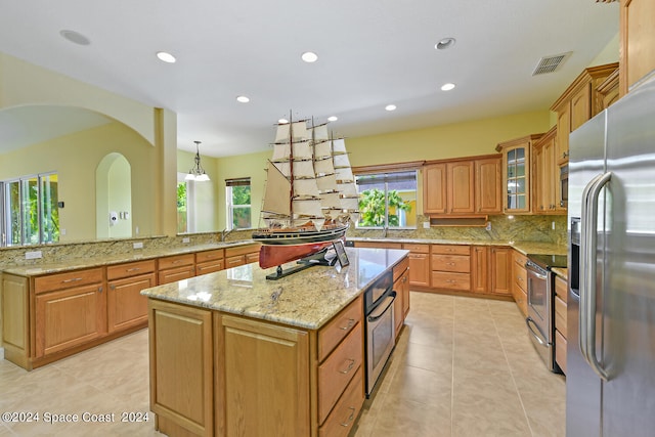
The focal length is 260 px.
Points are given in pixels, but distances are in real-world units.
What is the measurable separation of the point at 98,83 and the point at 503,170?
571cm

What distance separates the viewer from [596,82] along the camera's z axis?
204 cm

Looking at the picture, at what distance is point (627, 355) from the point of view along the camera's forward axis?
0.82 m

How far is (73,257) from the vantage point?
9.91ft

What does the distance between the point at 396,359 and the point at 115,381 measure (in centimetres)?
246

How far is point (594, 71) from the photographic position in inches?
79.1

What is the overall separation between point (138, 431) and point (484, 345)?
302 centimetres

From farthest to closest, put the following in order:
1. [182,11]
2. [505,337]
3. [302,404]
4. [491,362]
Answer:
[505,337] → [491,362] → [182,11] → [302,404]

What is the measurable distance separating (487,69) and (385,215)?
9.89 ft

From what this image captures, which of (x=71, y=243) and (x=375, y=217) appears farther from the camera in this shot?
(x=375, y=217)

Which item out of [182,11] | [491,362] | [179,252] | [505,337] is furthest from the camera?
[179,252]

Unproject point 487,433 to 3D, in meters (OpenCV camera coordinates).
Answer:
(1.00, 1.34, 1.66)

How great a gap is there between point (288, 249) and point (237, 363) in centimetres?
78

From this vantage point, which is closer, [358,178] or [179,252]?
[179,252]

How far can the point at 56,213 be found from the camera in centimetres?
515

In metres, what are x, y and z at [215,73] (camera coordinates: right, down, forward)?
(-1.25, -1.62, 2.95)

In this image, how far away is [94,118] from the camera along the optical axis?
408cm

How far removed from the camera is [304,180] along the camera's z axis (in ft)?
7.79

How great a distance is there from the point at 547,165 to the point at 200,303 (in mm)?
4209

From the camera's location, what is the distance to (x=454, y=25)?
2203mm

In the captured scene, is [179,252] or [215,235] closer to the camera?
[179,252]

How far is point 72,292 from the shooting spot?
2586 millimetres

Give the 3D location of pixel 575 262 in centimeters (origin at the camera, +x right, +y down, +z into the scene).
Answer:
(116, 21, 124)
